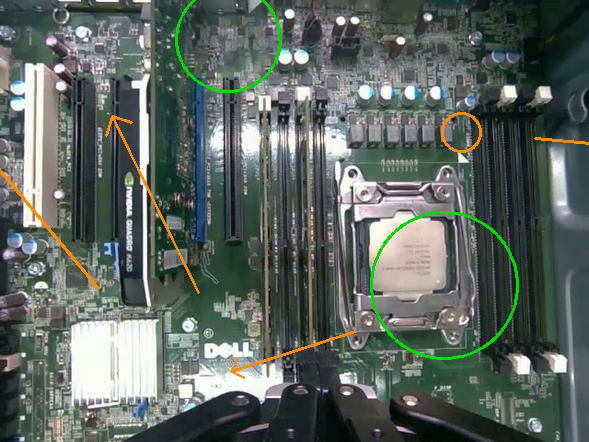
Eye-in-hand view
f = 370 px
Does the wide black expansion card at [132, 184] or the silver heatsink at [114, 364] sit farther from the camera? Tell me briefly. The silver heatsink is farther.
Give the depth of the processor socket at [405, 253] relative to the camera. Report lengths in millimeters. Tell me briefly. Maybe 202mm.
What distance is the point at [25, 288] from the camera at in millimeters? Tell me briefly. 198mm or so.
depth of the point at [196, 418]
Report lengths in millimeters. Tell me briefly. Looks like 95mm.
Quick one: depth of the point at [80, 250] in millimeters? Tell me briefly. Looks like 200mm.
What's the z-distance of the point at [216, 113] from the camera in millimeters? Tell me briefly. The camera is 208mm from the point at [216, 113].
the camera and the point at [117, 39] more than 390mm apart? no
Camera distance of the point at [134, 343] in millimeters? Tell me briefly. 191mm, roughly.
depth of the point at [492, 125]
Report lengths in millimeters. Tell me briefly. Estimated at 211mm.
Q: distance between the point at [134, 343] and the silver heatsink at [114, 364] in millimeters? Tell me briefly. 14mm or so.
